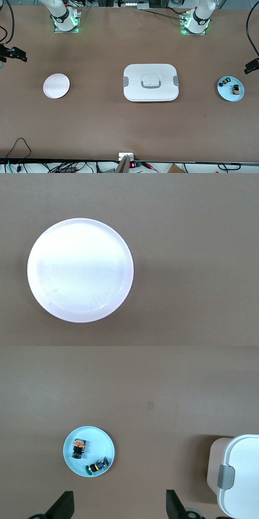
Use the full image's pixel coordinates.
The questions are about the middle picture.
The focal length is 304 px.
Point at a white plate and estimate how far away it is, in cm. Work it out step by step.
Position in the image: (80, 270)
Edges: (27, 270), (133, 270)
Size in pixels = 133 - 27 = 106 px
Actual size ~ 18.5 cm
Distance = focal length * actual size / size in pixels = 304 * 18.5 / 106 = 53.1 cm
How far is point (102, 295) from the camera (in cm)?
55.4
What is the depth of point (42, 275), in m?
0.543
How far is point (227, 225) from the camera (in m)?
0.530
